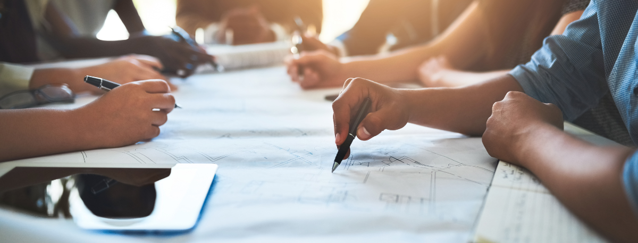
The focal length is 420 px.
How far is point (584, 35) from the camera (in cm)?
51.4
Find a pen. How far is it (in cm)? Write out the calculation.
Location: (106, 85)
Edges: (84, 78), (179, 106)
Size in the image = √((179 − 84)² + (106 − 78)²) = 99 px
True size ≈ 13.0 cm
Distance = focal length × true size / size in the image = 420 × 13.0 / 99 = 55.2 cm
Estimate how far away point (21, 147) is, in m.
0.450
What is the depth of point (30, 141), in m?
0.457
